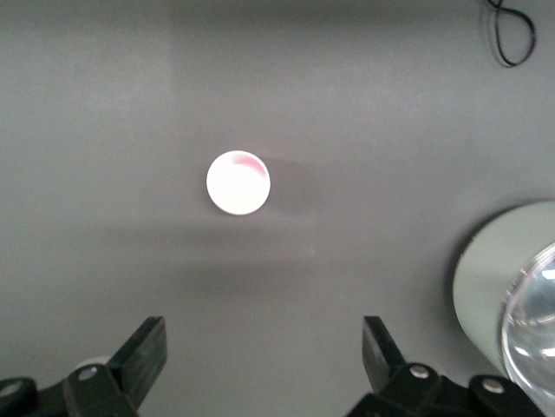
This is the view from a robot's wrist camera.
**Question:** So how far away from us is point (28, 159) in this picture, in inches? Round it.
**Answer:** 20 inches.

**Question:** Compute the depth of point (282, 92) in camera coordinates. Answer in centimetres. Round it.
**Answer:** 46 centimetres.

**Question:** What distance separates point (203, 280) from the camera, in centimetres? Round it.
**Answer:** 52 centimetres.

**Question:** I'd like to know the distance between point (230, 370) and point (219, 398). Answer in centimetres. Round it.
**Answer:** 6 centimetres.

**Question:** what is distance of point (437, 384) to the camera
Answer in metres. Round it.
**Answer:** 0.10 metres.

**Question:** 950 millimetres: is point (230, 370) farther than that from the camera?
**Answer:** No.

